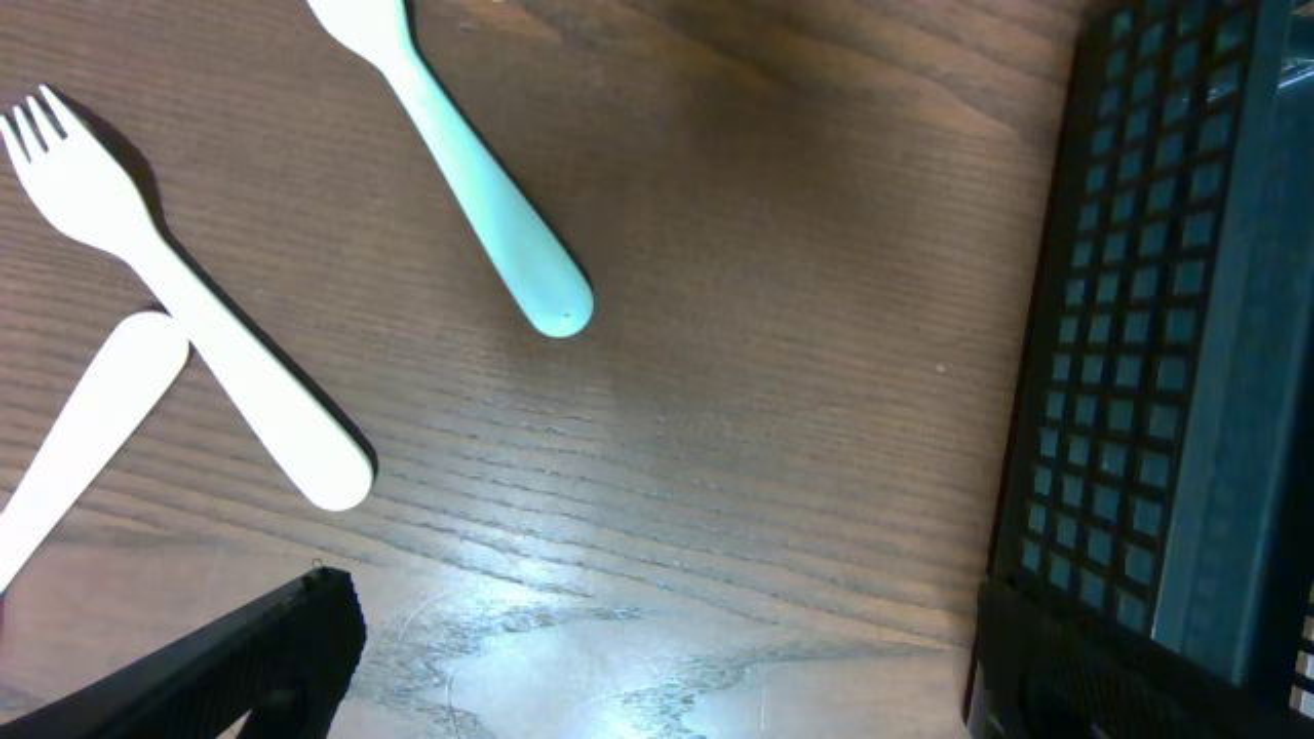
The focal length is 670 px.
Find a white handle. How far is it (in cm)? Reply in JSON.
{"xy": [138, 360], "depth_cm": 20.8}
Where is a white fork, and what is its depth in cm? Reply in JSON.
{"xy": [85, 193], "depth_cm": 20.1}
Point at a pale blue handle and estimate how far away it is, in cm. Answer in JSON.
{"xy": [540, 274], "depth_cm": 21.6}
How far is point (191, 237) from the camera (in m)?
0.211
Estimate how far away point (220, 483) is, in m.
0.215
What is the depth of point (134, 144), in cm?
20.9
